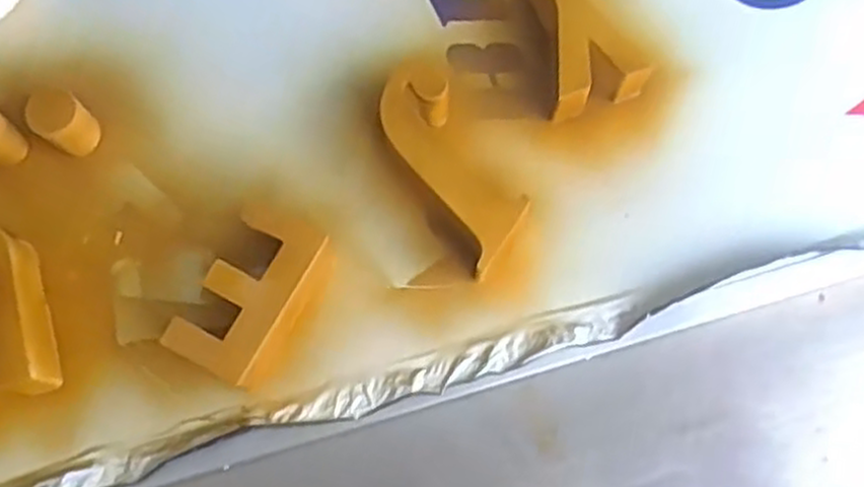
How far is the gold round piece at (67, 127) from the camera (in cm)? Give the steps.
Edges: (28, 97), (99, 142)
Actual size ≈ 5.8 cm
Apparent size = √((99 - 28)² + (142 - 97)²) = 84 px
Focal length ≈ 800 px
Distance from the camera = focal length · actual size / apparent size = 800 · 5.8 / 84 = 55.2 cm
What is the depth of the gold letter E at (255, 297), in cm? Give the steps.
Edges: (296, 216), (208, 371)
Actual size ≈ 11.5 cm
Apparent size = √((296 - 208)² + (371 - 216)²) = 178 px
Distance from the camera = focal length · actual size / apparent size = 800 · 11.5 / 178 = 51.7 cm
